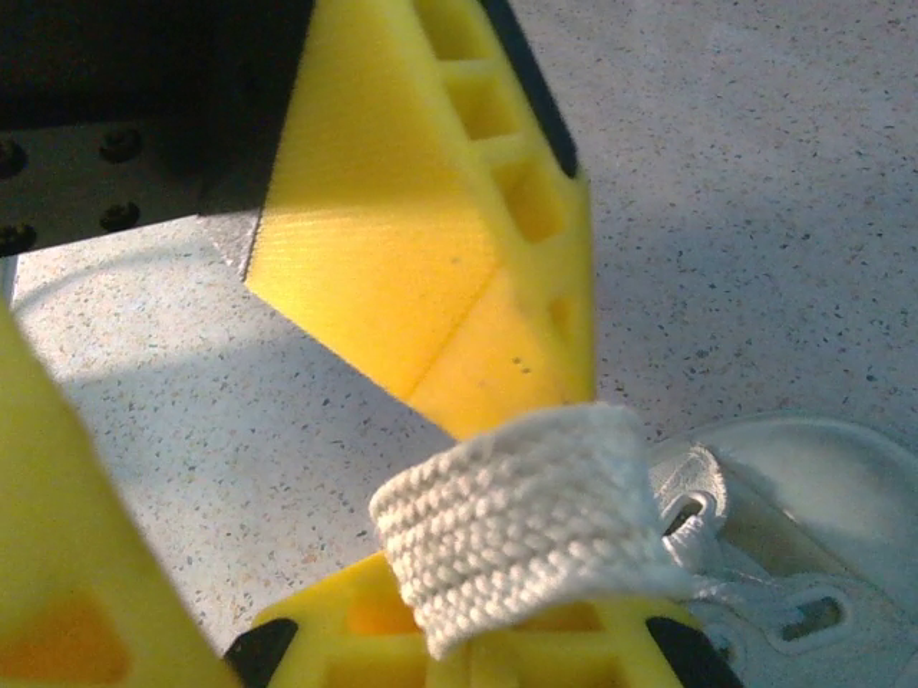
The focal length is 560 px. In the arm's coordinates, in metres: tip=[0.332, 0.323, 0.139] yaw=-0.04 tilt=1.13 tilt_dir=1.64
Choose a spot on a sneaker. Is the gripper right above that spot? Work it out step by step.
Sneaker: at (789, 508)
Where the gripper would land: (549, 670)
Error right in the image ≈ 0.075 m
Error up in the image ≈ 0.030 m
Image right, in the arm's axes = (cos(yaw), sin(yaw)) = (cos(-0.04), sin(-0.04)) = (0.999, -0.040)
Image up, in the arm's axes = (-sin(yaw), cos(yaw)) = (0.040, 0.999)
Move = error right × image right + error up × image up = 0.075 × (0.999, -0.040) + 0.030 × (0.040, 0.999) = (0.076, 0.027) m
New position = tip + move = (0.332, 0.323) + (0.076, 0.027) = (0.408, 0.350) m
Length of the move = √(0.076² + 0.027²) = 0.081 m
Lined up (within 0.02 m)? 0.081 ≥ 0.02, so no
